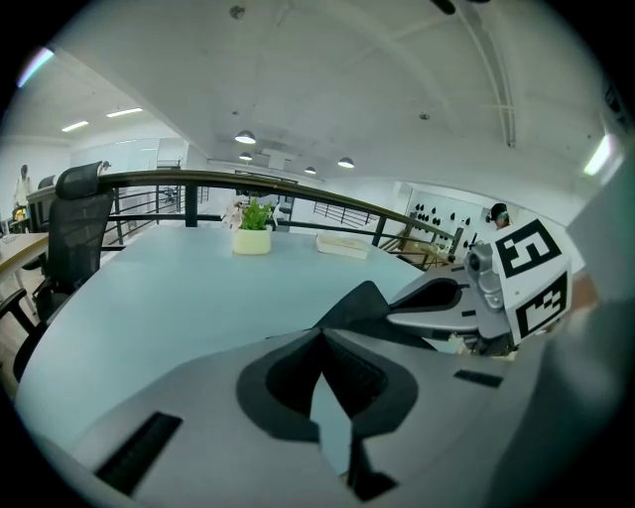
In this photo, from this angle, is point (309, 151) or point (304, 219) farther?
point (304, 219)

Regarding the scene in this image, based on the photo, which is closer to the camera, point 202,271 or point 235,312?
point 235,312

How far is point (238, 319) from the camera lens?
8.46 inches

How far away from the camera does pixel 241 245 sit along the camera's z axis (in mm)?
418

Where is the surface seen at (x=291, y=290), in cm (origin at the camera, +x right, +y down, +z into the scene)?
(-5.8, 7.9, 32.4)

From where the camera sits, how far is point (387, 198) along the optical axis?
183.07 inches

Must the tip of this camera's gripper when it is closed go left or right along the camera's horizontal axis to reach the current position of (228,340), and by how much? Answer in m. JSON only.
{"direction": "left", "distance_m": 0.133}

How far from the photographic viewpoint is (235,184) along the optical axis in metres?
0.66

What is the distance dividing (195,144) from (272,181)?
199.47 inches

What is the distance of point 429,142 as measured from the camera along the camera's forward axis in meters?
2.71

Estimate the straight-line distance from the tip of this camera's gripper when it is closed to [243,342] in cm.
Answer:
15.0

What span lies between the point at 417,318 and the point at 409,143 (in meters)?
4.94

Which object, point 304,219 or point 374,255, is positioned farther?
point 304,219

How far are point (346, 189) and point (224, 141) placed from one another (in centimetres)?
527.9

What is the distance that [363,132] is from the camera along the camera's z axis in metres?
3.60

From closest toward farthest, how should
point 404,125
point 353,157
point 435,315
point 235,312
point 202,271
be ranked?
point 435,315
point 235,312
point 202,271
point 404,125
point 353,157

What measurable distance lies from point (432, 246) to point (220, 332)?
7.058 ft

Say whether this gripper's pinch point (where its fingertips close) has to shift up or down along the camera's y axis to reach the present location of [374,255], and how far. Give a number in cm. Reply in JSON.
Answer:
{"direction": "up", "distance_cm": 5.0}

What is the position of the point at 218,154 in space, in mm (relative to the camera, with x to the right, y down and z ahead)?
(-4033, -4124, 4788)

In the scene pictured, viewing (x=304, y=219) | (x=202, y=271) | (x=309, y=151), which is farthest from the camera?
(x=304, y=219)

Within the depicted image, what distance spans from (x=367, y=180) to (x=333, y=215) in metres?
2.15

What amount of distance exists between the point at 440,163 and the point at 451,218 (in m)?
2.37

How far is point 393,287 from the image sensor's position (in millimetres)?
439

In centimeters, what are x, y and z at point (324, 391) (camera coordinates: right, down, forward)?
(0.9, 16.2, 14.0)

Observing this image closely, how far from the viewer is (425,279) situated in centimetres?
16.6

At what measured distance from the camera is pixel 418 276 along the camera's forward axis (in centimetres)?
59.0

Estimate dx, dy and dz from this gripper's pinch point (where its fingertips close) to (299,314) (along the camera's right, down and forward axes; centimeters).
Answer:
(-4.1, 5.5, 15.2)
